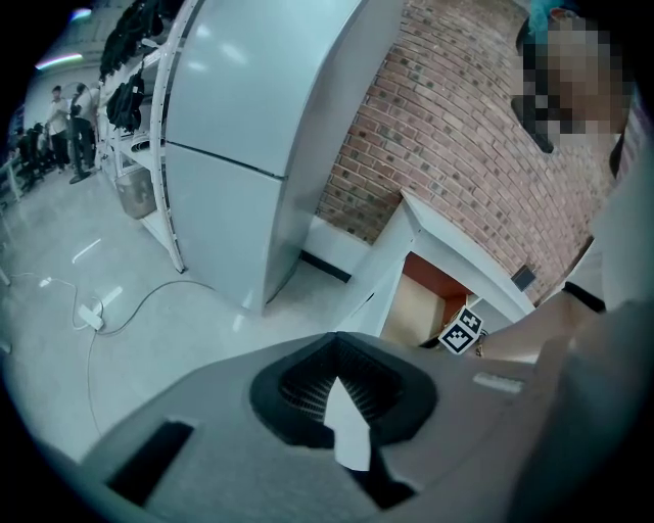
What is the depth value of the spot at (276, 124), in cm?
23.8
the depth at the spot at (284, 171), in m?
0.299
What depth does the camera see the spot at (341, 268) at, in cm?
111.9
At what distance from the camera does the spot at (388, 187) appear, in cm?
78.2
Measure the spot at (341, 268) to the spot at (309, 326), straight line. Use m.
0.478
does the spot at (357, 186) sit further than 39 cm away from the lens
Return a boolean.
true
